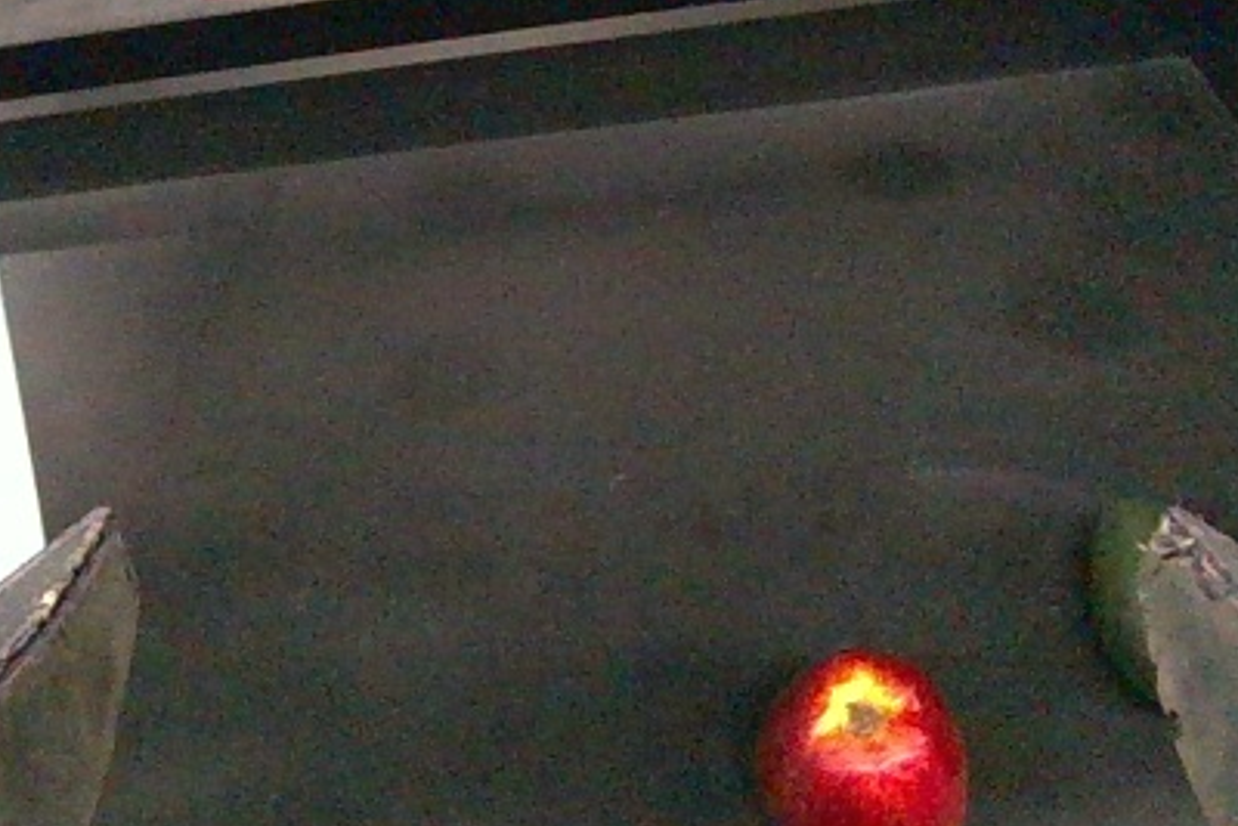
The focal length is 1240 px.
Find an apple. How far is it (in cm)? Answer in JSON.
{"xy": [858, 744], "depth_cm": 43.1}
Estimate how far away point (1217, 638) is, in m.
0.09
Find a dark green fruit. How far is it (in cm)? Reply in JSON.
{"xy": [1125, 521], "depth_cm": 52.7}
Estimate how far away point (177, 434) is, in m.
0.68
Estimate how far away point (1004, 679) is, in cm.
50.5
